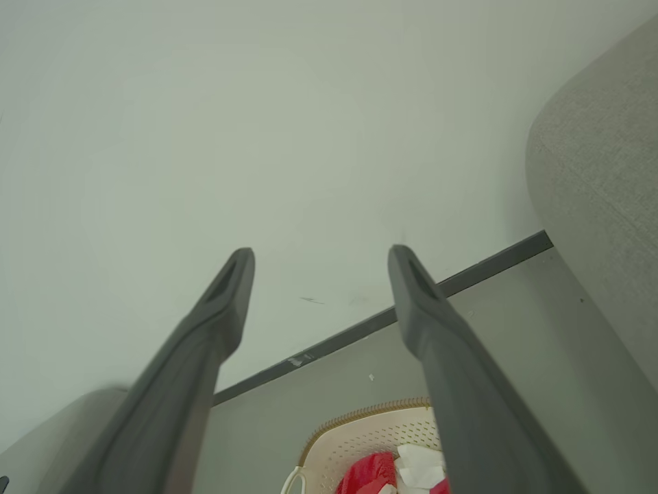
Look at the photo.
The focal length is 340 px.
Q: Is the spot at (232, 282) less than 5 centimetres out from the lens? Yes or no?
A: No.
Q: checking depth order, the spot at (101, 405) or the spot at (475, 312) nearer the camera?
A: The spot at (475, 312).
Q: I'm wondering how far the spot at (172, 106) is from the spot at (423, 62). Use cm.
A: 36.0 centimetres.
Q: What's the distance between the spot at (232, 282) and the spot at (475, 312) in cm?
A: 66.0 centimetres.
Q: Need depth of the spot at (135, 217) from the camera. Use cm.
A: 63.0 centimetres.
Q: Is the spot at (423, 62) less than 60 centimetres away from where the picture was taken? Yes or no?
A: Yes.
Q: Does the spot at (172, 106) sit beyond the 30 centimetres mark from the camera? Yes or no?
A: Yes.
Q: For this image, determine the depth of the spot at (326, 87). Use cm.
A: 47.0 centimetres.
